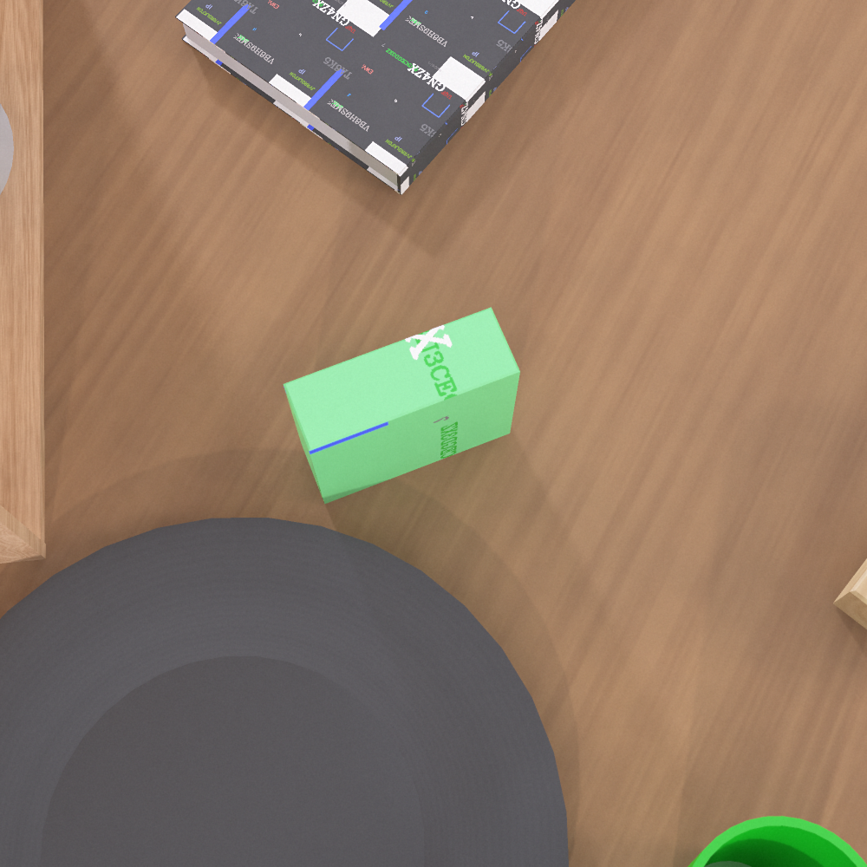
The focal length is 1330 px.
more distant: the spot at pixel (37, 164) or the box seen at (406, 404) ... The spot at pixel (37, 164).
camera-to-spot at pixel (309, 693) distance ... 20.9in.
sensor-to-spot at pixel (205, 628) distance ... 21.0in.
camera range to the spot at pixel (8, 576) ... 21.6in.
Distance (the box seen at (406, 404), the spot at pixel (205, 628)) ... 5.0in.
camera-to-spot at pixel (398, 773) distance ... 20.5in.
